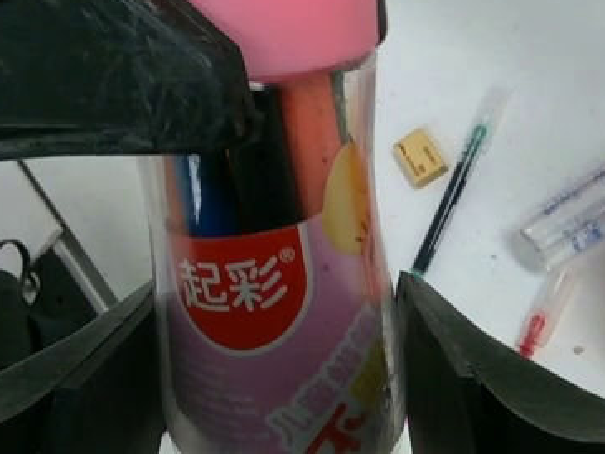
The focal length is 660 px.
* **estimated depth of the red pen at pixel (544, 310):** 37 cm
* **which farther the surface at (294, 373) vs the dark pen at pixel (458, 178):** the dark pen at pixel (458, 178)
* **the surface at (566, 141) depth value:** 39 cm
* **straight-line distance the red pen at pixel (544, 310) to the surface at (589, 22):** 18 cm
